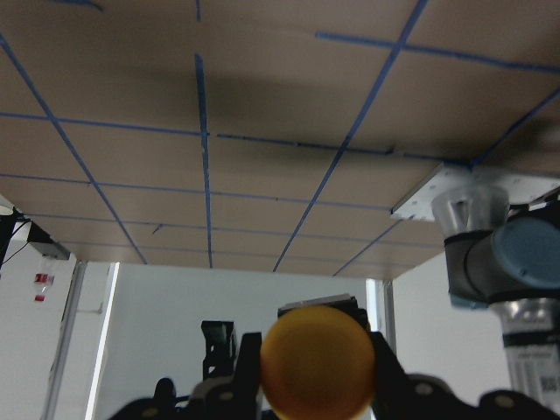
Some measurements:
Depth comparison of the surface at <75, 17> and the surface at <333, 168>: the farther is the surface at <333, 168>.
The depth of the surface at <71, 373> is ninety-two inches.
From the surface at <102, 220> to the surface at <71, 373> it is sixty-seven inches.
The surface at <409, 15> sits eighteen inches from the camera.
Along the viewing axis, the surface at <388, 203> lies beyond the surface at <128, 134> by ten inches.
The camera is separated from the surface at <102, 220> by forty-two inches.
